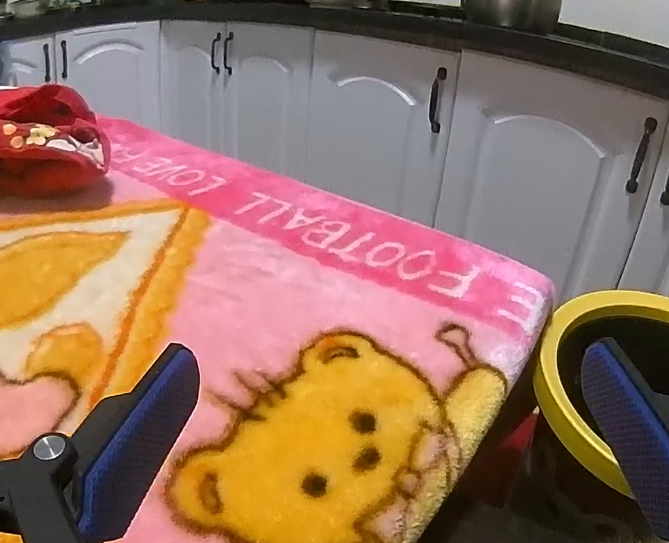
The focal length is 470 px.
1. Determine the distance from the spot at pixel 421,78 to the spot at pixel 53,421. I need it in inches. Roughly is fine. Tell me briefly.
Looks like 33 inches.
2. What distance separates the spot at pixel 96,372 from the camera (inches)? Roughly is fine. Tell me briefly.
Estimated at 10 inches.
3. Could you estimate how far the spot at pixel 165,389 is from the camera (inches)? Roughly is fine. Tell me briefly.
Its depth is about 4 inches.
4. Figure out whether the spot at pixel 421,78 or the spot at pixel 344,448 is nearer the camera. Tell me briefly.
The spot at pixel 344,448 is closest.
